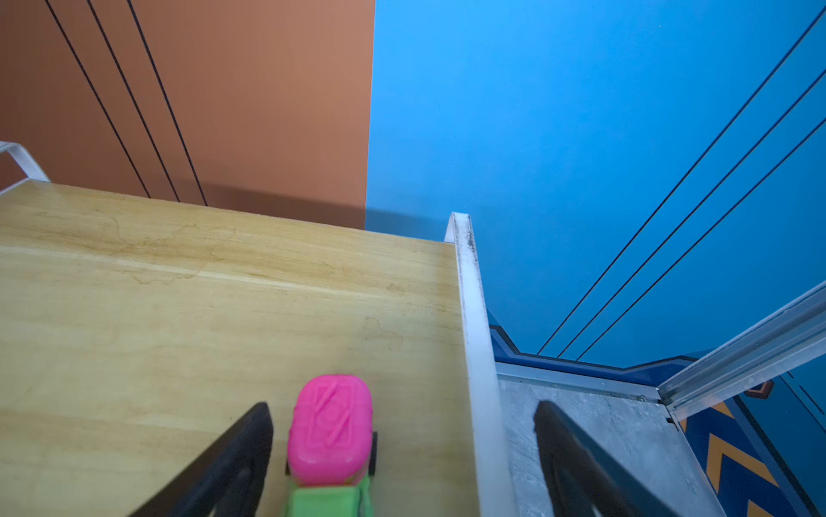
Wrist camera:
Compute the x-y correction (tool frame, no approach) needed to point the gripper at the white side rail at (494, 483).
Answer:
2.9 centimetres right, 1.3 centimetres down
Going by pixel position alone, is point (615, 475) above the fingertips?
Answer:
no
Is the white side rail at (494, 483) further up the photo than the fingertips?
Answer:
no
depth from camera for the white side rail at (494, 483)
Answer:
8.9 centimetres
